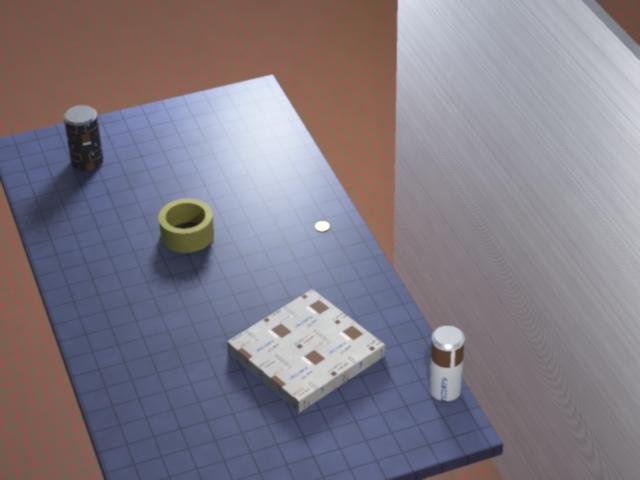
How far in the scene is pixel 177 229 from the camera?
9.119ft

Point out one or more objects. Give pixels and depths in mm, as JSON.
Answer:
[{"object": "can", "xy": [446, 363], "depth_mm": 2439}, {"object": "box", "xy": [305, 350], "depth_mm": 2561}]

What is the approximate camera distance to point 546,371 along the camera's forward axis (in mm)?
2974

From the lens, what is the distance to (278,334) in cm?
259.1

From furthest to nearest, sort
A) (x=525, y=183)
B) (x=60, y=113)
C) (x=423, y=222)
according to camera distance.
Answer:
1. (x=60, y=113)
2. (x=423, y=222)
3. (x=525, y=183)

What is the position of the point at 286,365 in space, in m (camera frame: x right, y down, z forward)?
(-0.057, 0.214, 2.535)

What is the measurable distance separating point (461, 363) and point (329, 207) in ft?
1.821

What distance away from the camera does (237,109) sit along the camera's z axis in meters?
3.143

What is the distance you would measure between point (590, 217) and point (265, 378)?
634mm

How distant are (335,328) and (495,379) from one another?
30.33 inches

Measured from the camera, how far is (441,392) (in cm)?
248.7

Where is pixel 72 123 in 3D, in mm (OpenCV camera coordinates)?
(-485, -228, 2915)

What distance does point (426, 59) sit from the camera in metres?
3.174

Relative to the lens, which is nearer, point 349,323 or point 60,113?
point 349,323

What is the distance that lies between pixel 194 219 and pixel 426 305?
2.969 ft

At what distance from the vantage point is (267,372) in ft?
8.278

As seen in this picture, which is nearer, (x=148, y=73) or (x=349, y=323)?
(x=349, y=323)

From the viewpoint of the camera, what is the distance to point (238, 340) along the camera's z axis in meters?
2.582
